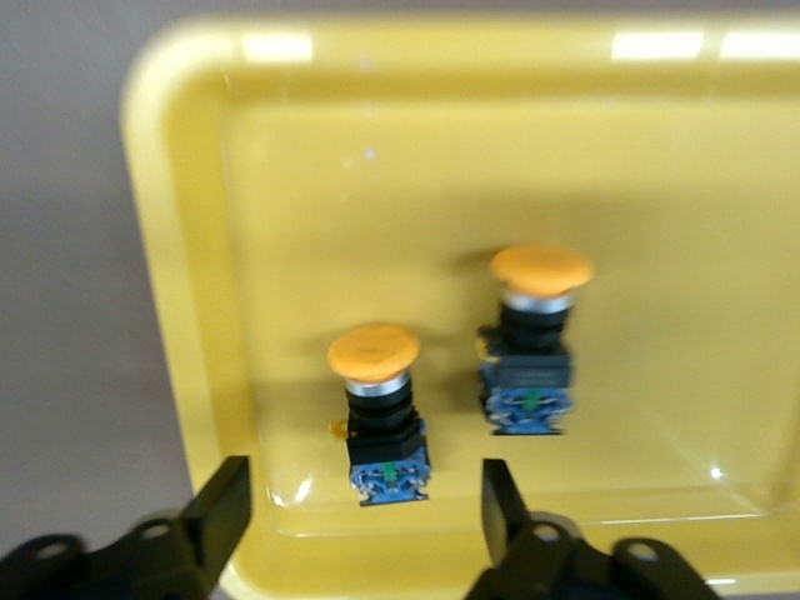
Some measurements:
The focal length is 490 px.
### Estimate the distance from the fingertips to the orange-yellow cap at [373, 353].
2.0 in

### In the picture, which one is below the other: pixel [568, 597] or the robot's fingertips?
pixel [568, 597]

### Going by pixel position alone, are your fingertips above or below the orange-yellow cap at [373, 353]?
below

